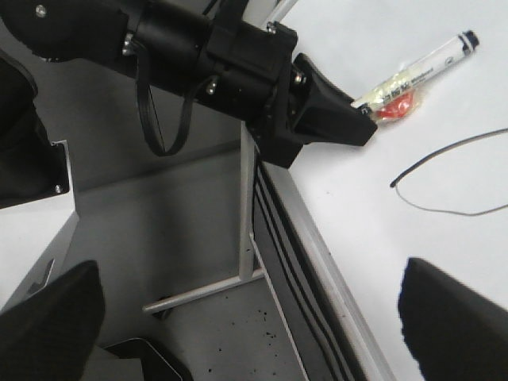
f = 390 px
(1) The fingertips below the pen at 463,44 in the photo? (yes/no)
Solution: yes
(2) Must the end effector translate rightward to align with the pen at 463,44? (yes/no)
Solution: yes
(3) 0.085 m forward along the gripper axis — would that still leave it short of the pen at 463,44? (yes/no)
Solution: yes
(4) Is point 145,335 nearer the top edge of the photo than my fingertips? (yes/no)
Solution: no
